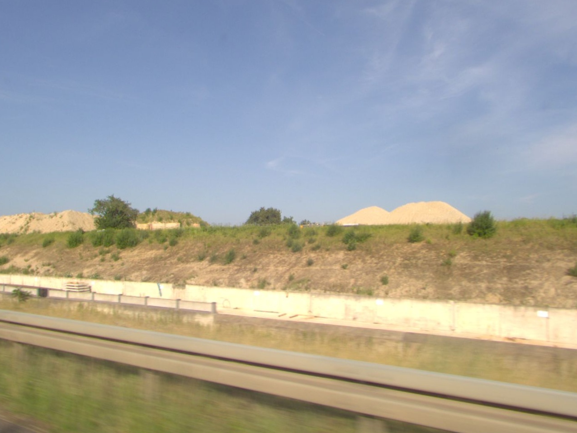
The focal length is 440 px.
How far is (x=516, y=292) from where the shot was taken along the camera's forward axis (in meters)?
35.2

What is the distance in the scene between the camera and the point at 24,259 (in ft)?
236

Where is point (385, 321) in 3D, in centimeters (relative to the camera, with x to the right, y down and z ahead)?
(654, 693, 3036)

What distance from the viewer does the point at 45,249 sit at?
72826 millimetres

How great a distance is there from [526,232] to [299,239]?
928 inches

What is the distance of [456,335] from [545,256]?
17.0 m

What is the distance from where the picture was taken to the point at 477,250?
42475 millimetres

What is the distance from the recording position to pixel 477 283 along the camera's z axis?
37.5 m

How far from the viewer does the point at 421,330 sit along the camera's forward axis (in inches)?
1133

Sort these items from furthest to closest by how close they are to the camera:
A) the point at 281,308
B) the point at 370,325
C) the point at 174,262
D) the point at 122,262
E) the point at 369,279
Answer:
the point at 122,262 > the point at 174,262 > the point at 369,279 > the point at 281,308 > the point at 370,325

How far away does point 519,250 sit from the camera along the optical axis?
40.9 metres

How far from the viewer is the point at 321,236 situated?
53.0 metres

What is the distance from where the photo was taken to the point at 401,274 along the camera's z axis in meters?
41.3

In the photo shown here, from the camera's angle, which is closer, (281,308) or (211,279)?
(281,308)

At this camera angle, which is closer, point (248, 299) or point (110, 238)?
point (248, 299)

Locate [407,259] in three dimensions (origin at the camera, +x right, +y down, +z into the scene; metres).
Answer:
(11.53, 4.00, 43.84)

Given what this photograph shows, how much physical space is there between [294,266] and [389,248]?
1014 centimetres

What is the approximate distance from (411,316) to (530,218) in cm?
2266

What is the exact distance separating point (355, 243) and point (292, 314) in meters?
16.2

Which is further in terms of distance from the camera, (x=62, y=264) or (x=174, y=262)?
(x=62, y=264)

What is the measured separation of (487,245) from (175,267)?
34755 millimetres

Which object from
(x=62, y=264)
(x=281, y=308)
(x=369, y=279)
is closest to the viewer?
(x=281, y=308)

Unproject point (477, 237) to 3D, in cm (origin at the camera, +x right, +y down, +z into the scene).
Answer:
(1827, 204, 4426)
